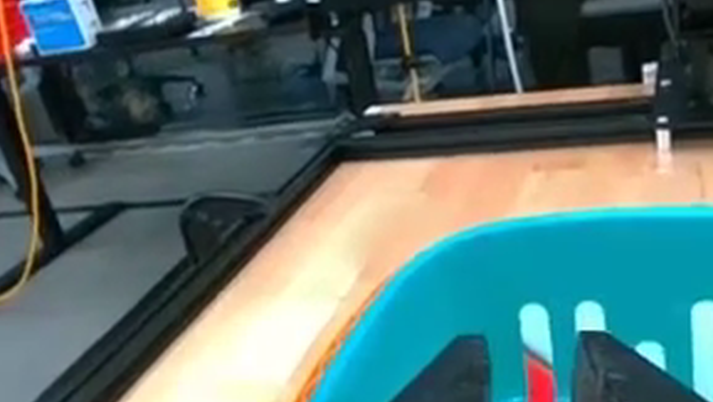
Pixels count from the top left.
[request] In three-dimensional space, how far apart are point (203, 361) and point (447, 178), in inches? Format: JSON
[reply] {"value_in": 11.5}
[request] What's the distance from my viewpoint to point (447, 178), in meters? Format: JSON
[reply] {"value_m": 0.710}
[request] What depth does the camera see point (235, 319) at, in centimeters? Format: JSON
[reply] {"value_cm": 55.3}
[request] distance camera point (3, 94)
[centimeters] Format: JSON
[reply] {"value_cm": 287.5}
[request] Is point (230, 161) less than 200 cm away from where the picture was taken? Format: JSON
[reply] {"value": false}
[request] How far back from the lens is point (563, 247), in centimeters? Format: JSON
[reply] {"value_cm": 35.0}
